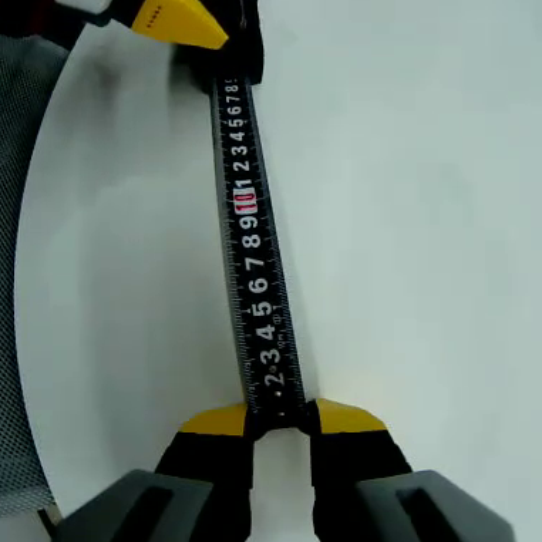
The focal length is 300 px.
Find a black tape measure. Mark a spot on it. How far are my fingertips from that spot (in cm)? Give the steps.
Where the fingertips would meet: pixel (293, 397), depth ≈ 12.5 cm
Black tape measure: pixel (259, 307), depth ≈ 12.0 cm
Ahead = object depth − fingertip depth = 12.0 − 12.5 = -0.5 cm
Right of the fingertips ≈ -1.4 cm
Down from the fingertips ≈ -4.3 cm
Distance = √(ahead² + right² + down²) = √((-0.5)² + (-1.4)² + (-4.3)²) = 4.5 cm
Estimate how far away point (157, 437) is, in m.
0.124
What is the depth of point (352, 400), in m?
0.126
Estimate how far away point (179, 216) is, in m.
0.151
